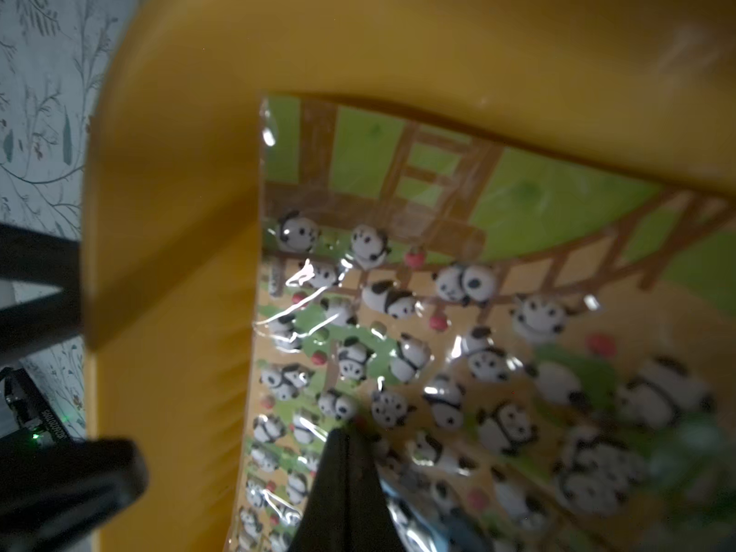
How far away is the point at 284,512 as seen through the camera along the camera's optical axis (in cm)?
11.0

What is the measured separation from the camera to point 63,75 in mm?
173

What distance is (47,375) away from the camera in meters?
0.304

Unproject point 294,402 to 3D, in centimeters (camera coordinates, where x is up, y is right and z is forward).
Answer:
(-3.5, -2.2, 9.2)

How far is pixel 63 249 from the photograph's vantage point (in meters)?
0.066

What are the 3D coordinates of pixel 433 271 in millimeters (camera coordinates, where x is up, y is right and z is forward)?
(1, 14, 68)

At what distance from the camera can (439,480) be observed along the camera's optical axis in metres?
0.078

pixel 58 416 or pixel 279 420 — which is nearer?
pixel 279 420

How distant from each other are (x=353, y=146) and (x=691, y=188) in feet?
0.184

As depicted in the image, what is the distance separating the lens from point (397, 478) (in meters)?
0.075

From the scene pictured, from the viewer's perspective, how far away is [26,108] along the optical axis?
0.205 metres

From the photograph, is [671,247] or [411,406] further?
[411,406]

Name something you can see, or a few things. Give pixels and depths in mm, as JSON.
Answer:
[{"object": "panda sheet", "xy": [448, 310], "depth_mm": 68}]

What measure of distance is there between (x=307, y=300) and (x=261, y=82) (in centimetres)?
4.7

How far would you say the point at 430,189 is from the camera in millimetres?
63

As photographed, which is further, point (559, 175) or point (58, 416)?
point (58, 416)

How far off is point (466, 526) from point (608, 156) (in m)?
0.081

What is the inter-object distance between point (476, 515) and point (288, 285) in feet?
0.227
